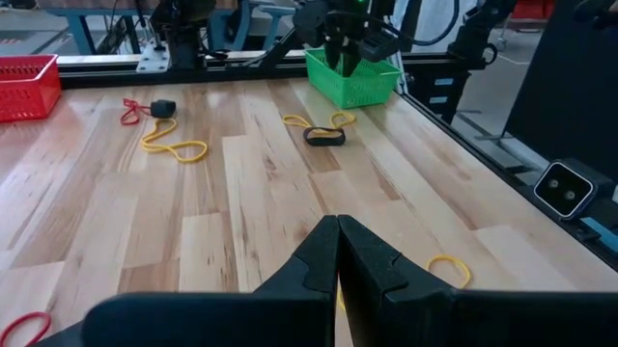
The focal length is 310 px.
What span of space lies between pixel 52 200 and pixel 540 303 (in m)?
0.385

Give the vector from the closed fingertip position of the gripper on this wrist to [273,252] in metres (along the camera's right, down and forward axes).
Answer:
(-0.042, 0.046, 0.158)

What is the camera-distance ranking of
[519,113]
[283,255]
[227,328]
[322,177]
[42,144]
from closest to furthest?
[227,328]
[283,255]
[322,177]
[42,144]
[519,113]

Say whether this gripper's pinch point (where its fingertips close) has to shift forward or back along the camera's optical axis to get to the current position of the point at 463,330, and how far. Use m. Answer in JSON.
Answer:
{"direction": "back", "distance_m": 0.073}

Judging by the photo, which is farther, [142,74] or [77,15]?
[77,15]

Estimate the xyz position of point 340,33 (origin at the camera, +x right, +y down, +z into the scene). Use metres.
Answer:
(0.042, -0.202, 0.441)

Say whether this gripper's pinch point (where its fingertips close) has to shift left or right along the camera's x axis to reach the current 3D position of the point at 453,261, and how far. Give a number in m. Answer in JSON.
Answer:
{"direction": "right", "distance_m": 0.113}

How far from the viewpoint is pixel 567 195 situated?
0.992 ft

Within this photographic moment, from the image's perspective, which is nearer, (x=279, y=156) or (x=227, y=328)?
(x=227, y=328)

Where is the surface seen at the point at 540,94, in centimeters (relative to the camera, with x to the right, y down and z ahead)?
(142.3, -50.6, 192.1)

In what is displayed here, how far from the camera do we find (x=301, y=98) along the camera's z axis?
529 mm

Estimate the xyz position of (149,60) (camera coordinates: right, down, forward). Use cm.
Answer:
(-29.9, -21.5, 57.3)

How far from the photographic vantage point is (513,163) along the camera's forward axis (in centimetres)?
196.4

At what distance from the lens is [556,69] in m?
1.798

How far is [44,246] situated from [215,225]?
13.8 centimetres

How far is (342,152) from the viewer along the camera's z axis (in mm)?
399

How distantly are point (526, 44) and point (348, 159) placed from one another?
15.534 feet

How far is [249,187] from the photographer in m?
0.336

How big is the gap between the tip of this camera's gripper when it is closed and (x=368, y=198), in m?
0.228

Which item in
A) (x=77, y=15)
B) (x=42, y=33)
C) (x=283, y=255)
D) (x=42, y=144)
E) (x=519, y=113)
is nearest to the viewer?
(x=283, y=255)

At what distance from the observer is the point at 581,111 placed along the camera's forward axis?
1.687 metres

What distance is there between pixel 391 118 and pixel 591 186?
0.261 m

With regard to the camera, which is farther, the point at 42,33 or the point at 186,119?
the point at 42,33

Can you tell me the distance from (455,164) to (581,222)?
13.6cm

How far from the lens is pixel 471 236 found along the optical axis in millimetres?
294

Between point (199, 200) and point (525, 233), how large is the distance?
32.3 cm

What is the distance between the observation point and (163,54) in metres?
0.602
